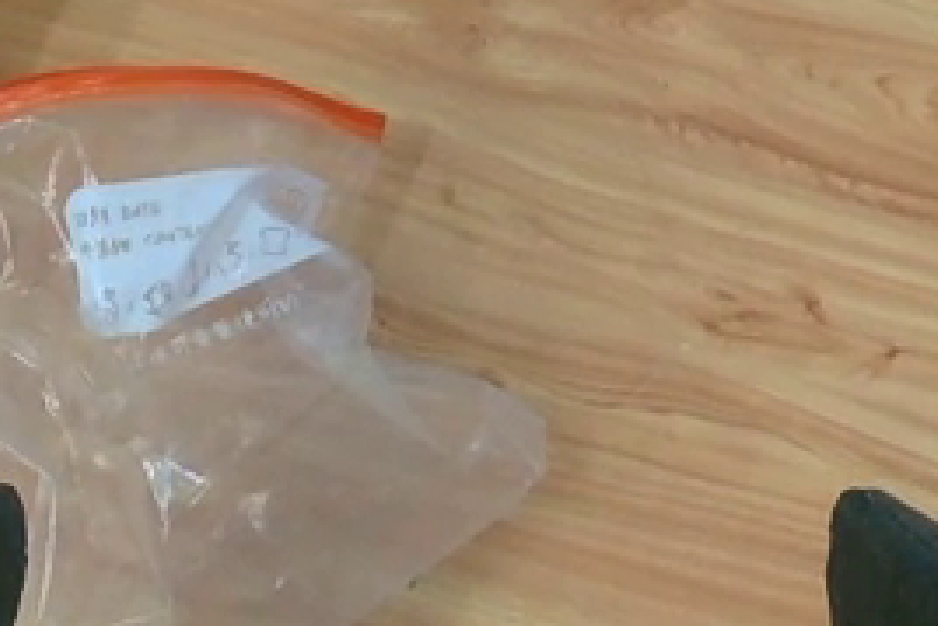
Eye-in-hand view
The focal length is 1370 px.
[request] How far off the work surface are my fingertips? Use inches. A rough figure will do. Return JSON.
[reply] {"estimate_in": 16}
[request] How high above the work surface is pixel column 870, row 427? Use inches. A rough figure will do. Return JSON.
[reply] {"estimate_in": 0}
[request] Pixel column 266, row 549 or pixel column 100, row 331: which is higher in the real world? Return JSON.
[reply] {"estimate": "pixel column 100, row 331"}
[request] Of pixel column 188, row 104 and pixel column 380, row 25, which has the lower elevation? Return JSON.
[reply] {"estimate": "pixel column 380, row 25"}
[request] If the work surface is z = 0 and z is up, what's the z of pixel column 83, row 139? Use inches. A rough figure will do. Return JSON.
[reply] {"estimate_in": 5}
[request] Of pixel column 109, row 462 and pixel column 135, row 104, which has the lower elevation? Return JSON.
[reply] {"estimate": "pixel column 109, row 462"}
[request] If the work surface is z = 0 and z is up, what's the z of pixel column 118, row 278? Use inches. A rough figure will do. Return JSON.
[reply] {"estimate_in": 4}
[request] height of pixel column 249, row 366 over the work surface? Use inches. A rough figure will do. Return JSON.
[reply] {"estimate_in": 3}
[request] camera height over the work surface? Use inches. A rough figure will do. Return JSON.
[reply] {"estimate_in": 22}
